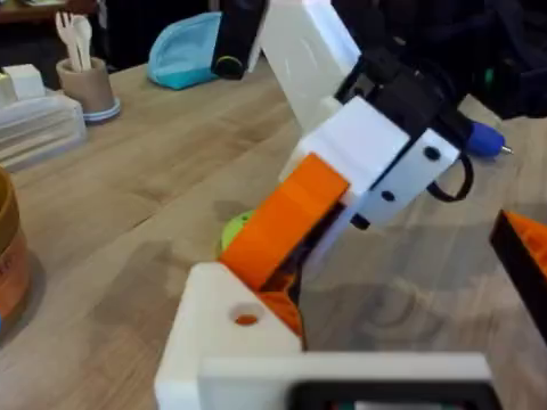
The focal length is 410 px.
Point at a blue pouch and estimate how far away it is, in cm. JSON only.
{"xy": [181, 52], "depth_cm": 66.7}
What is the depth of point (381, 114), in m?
0.190
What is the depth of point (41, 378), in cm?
28.0
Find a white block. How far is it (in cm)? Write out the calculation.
Pixel: (24, 74)
Endpoints: (22, 65), (27, 98)
Size in pixels = √((27 - 22)² + (98 - 65)²) = 33 px
Real size ≈ 3.9 cm
Distance = focal length × real size / size in pixels = 410 × 3.9 / 33 = 48.5 cm
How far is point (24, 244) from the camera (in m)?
0.299
